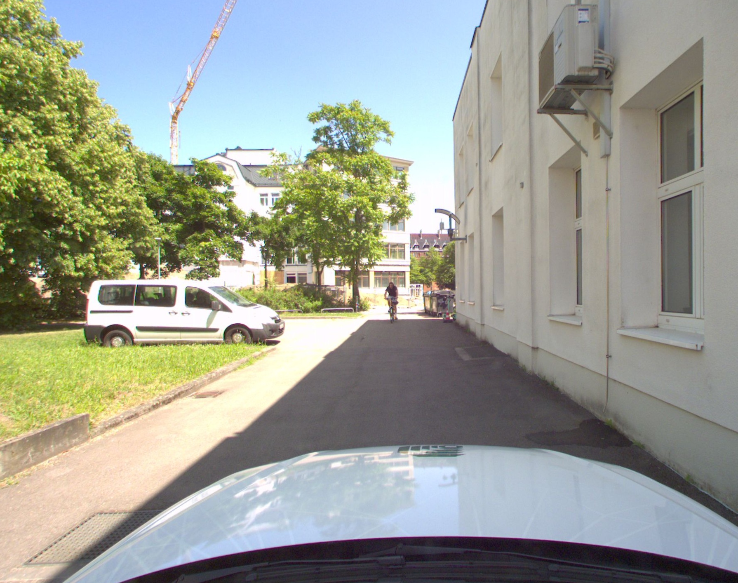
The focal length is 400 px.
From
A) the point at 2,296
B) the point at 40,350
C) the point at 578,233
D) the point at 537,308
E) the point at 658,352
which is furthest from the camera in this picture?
the point at 2,296

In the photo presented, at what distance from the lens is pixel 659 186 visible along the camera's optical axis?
3670 mm

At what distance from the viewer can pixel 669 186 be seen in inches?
140

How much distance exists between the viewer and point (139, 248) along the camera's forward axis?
25413mm

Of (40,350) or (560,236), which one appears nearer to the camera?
(560,236)

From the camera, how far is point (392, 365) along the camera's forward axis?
808cm

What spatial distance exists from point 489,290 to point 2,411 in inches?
347

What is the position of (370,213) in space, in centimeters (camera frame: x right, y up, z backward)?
(29, 504, -2661)

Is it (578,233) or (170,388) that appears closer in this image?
(578,233)

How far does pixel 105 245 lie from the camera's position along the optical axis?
17.9 meters

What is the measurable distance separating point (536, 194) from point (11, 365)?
8798 mm

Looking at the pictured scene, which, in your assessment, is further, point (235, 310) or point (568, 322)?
point (235, 310)

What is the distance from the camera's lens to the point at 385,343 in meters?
11.3

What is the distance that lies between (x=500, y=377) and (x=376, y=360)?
3.05m

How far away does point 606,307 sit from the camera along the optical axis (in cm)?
404

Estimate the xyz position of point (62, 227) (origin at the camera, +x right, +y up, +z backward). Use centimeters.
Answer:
(-1139, 240, -1708)

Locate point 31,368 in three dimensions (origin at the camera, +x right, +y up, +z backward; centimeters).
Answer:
(-498, -116, -683)

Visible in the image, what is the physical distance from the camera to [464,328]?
13.9 meters

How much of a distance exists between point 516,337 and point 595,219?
3.37 metres

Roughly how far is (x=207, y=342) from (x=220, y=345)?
3.23 ft

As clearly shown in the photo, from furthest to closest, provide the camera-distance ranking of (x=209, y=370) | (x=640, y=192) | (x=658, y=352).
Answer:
(x=209, y=370) → (x=640, y=192) → (x=658, y=352)

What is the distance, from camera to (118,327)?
11.7 m

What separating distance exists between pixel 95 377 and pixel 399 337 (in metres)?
7.89
